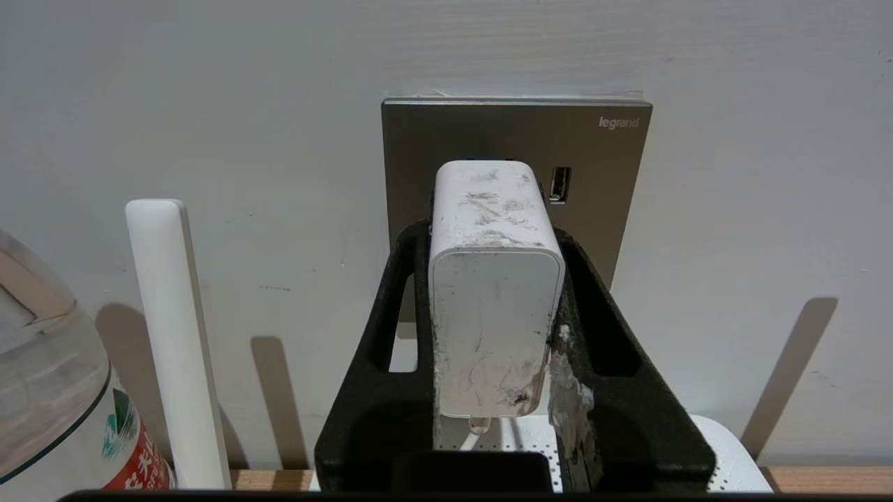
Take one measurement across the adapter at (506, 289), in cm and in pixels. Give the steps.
Actual size: about 2.9 cm
Endpoints: (428, 289), (562, 289)
Size in the image = 562 - 428 = 134 px
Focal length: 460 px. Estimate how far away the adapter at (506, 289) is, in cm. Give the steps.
Depth = focal length * actual size / size in the image = 460 * 2.9 / 134 = 10.0 cm
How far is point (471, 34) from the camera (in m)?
0.14
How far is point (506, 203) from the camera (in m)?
0.11
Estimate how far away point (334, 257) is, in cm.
18.2
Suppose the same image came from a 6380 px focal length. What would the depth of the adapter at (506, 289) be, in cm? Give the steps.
Depth = focal length * actual size / size in the image = 6380 * 2.9 / 134 = 138.1 cm
